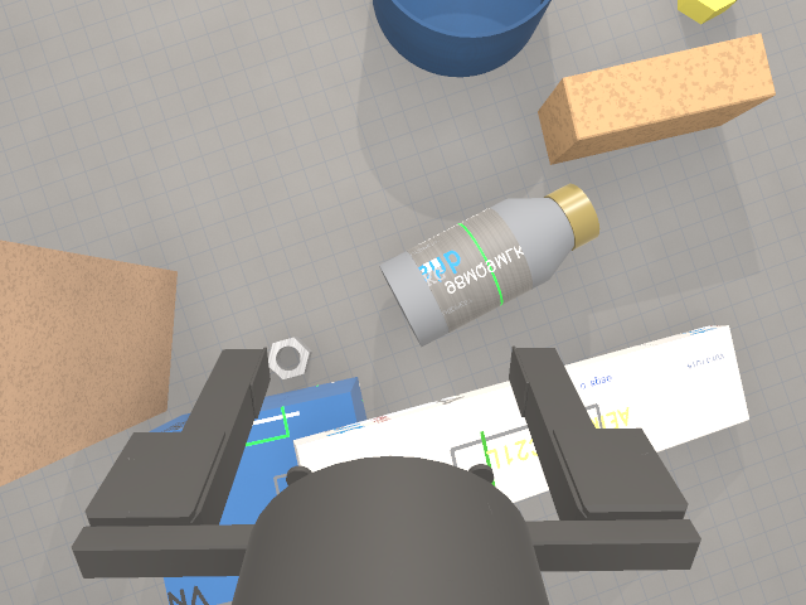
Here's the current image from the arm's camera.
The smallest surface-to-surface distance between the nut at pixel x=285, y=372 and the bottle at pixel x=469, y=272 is 2 inches.
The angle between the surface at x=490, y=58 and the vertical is 1 deg.
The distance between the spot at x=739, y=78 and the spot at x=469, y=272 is 6 inches.
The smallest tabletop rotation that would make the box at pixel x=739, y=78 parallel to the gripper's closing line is 13 deg.
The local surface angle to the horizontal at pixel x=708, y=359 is 16 deg.
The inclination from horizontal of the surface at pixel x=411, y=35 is 89 deg.
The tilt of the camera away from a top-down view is 1 deg.
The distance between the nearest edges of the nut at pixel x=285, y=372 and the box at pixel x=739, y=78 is 6 inches.
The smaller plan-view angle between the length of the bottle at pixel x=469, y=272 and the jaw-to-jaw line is 27 deg.
